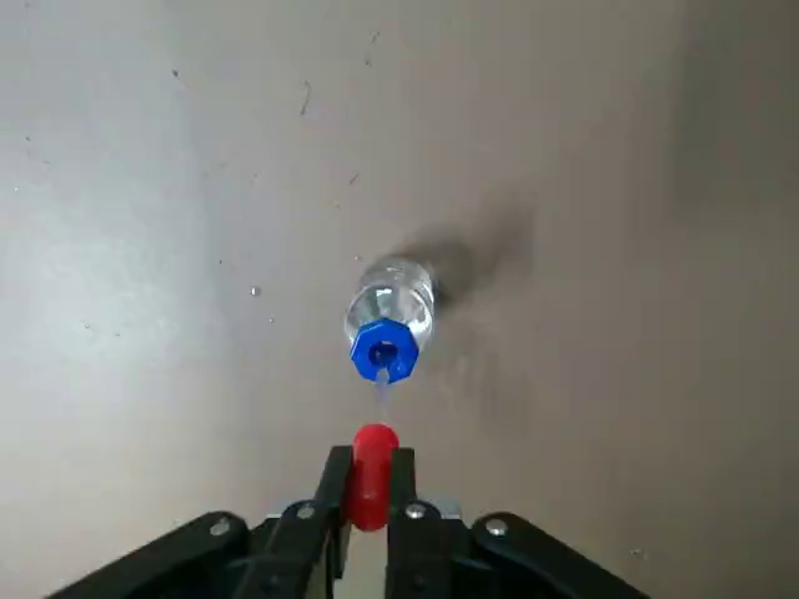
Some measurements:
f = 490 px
Input: Teleop check: in the wrist view, should I jog up or down to line up with the blue collar at (382, 352), and how far? [cm] Use signs: + is down.
Output: -1.4
Input: What's the approach-axis offset to the blue collar at (382, 352) from the fingertips? [cm]
Output: 11.1
Input: What's the distance from the claw tips to the red dropper at (371, 474)? [cm]
Output: 1.6
